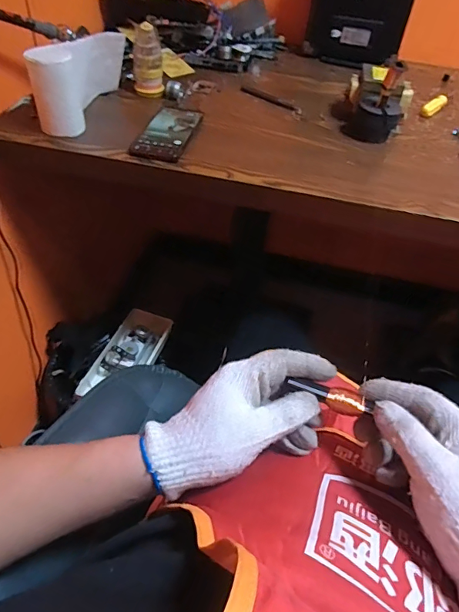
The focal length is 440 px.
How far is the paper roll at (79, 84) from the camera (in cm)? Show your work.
Edges: (74, 40), (74, 137)
Physical size across the line of sight: about 14.5 cm
Apparent size = 137 - 40 = 97 px
Distance = focal length * physical size / apparent size = 440 * 14.5 / 97 = 65.8 cm
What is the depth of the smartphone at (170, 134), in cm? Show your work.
Edges: (128, 153), (201, 113)
Physical size across the line of sight: about 12.4 cm
Apparent size = sqrt((201 - 128)^2 + (153 - 113)^2) = 83 px
Distance = focal length * physical size / apparent size = 440 * 12.4 / 83 = 65.7 cm
